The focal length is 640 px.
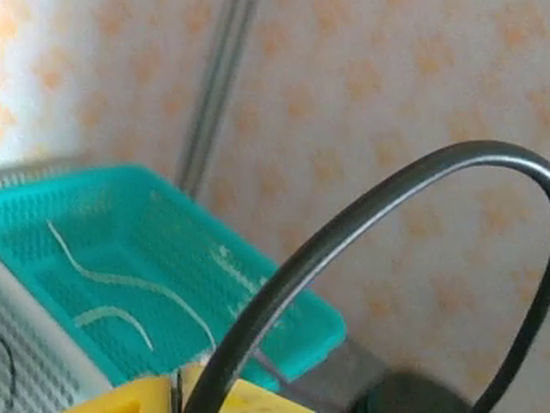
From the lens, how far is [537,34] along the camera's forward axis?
0.685 meters

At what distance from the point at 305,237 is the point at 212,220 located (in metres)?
0.198

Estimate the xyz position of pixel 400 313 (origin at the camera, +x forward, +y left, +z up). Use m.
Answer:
(0.847, -0.156, -0.135)

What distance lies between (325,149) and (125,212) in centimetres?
27.6

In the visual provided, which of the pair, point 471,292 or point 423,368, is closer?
point 471,292

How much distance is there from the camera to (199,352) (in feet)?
2.284

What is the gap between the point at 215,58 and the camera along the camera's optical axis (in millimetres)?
891

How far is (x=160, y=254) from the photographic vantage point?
2.576ft

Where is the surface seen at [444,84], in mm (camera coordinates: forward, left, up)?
(750, -190, 140)

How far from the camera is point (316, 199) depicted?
0.882 m

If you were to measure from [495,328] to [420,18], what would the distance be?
36.6 cm

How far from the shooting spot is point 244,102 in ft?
2.994

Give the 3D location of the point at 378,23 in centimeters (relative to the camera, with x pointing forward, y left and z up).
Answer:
(77.5, -12.2, 22.0)

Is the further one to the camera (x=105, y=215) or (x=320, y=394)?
(x=105, y=215)

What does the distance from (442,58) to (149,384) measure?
715 mm

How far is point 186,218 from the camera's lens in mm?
758

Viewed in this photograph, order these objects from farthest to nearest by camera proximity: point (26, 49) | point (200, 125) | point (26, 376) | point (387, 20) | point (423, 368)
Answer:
point (200, 125) > point (423, 368) > point (387, 20) > point (26, 49) > point (26, 376)

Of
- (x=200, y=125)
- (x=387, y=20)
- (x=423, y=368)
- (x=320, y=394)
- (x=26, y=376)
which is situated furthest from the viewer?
(x=200, y=125)

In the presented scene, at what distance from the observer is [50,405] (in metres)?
0.507

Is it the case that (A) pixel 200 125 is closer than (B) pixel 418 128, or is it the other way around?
(B) pixel 418 128

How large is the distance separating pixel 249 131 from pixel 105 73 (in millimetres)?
243

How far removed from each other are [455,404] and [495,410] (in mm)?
521

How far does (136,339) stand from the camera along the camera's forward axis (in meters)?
0.679
